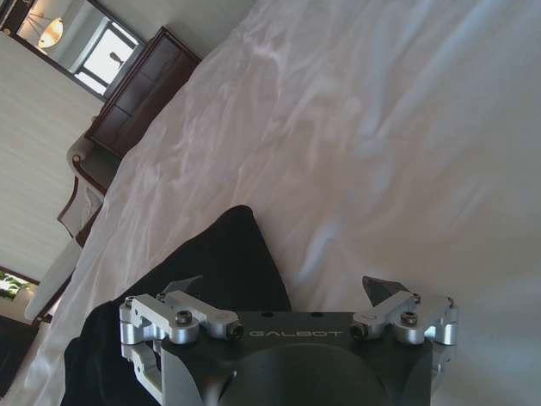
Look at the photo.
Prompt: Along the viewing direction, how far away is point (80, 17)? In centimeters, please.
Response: 282.0 cm

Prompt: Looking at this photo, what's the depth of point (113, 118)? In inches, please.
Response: 111.9 in

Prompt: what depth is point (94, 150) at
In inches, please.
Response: 116.9 in

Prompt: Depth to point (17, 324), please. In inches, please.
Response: 165.3 in

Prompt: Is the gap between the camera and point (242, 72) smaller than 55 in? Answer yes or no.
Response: yes

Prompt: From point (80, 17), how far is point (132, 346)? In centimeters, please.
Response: 348.3 cm

